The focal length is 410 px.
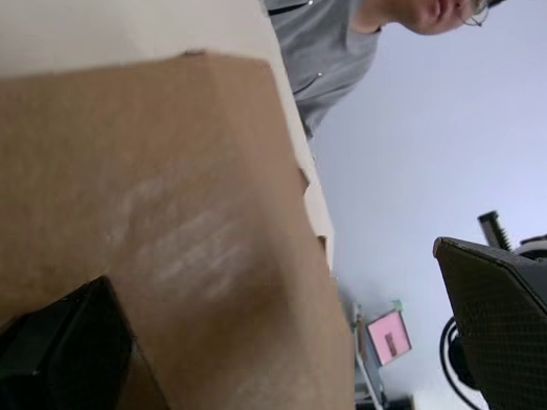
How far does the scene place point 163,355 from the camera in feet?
0.285

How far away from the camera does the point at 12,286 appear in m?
0.069

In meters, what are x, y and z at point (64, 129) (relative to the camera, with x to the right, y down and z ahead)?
(-0.041, -0.015, 0.079)

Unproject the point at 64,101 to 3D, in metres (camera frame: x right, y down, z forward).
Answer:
(-0.041, -0.020, 0.081)

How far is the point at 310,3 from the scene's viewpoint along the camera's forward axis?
77.9 centimetres

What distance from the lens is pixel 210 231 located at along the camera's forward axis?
101 millimetres

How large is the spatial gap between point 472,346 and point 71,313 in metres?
0.078

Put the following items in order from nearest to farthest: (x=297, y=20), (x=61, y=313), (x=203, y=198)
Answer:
1. (x=61, y=313)
2. (x=203, y=198)
3. (x=297, y=20)

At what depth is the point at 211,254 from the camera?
10.1cm

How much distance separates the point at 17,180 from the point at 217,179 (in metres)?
0.047

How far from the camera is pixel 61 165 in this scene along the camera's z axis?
0.077m

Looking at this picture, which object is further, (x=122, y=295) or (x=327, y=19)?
(x=327, y=19)

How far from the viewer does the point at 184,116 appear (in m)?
0.103

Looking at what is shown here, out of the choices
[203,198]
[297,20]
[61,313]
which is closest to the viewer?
[61,313]

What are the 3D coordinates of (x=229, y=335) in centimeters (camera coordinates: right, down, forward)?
(-1.1, 3.2, 10.1)

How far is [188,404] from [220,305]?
0.023 meters

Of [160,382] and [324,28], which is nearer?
[160,382]

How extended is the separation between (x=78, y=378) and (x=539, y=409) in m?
0.074

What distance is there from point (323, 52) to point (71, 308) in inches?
32.89

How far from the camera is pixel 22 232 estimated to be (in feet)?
0.235

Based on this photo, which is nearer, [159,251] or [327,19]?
[159,251]

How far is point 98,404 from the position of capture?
0.071m

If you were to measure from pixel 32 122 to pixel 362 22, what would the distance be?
83.9cm
